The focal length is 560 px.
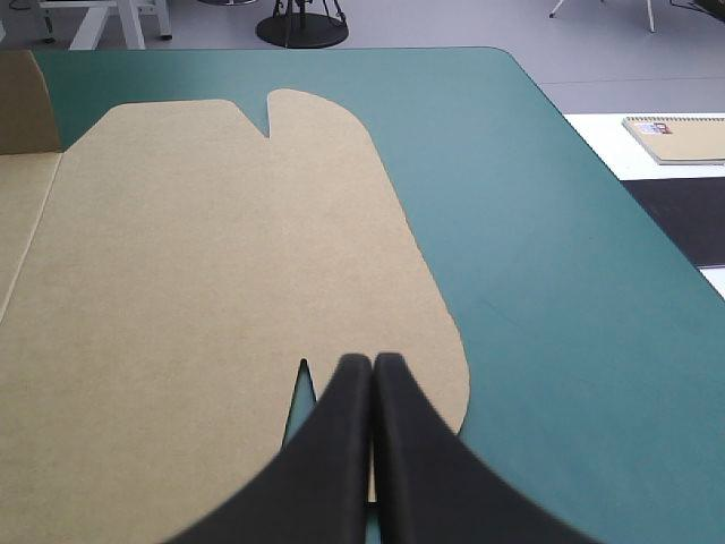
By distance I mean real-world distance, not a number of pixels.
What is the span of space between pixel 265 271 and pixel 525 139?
1.130ft

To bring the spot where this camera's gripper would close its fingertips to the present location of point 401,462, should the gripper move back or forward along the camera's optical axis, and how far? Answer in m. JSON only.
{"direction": "back", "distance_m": 0.044}

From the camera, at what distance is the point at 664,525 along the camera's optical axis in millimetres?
300

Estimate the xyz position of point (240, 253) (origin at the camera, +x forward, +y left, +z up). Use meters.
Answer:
(0.424, 0.092, -0.006)

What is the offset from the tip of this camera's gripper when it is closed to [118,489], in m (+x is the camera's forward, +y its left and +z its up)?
(0.163, 0.124, -0.091)

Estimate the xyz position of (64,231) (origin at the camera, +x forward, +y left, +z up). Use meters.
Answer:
(0.428, 0.225, 0.011)

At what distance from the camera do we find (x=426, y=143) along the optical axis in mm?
584

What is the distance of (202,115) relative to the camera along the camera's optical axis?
57.9 cm

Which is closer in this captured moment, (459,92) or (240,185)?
(240,185)

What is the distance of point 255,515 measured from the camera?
2.54 inches

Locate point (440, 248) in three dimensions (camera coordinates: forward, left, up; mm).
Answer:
(456, -64, -2)

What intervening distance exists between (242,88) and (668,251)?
1.532ft

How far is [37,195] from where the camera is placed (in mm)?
458

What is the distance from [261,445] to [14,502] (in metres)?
0.121

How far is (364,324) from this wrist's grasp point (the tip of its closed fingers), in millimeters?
261

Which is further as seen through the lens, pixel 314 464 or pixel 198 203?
pixel 198 203

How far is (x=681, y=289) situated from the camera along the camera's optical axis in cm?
44.5

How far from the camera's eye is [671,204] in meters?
0.560

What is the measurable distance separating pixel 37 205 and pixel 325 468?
0.453 m

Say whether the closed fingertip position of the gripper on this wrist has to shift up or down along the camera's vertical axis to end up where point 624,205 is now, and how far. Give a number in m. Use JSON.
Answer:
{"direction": "up", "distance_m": 0.070}

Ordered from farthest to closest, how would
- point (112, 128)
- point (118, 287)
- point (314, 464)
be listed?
point (112, 128), point (118, 287), point (314, 464)

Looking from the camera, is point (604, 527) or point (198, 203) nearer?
point (604, 527)

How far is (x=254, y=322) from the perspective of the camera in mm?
374

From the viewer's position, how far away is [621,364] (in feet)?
1.252

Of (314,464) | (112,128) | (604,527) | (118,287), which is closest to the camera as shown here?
(314,464)

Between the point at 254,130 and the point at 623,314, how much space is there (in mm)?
371

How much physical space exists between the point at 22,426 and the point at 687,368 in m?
0.412
